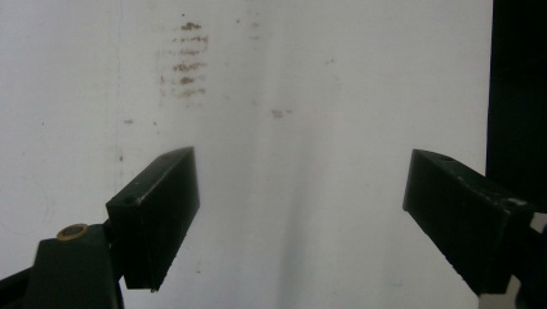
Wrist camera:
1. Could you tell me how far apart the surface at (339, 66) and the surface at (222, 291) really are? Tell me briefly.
About 8.1in, straight-line.
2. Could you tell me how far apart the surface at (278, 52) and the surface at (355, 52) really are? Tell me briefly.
About 2.4in, straight-line.
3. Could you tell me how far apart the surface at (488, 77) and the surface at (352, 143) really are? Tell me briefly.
About 4.5in, straight-line.
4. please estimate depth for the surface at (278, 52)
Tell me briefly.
Roughly 8.9in from the viewpoint.
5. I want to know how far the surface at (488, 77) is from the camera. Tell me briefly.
Close to 8.5in.
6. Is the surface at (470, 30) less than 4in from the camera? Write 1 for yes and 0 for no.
0
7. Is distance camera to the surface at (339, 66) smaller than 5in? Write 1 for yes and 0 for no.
0
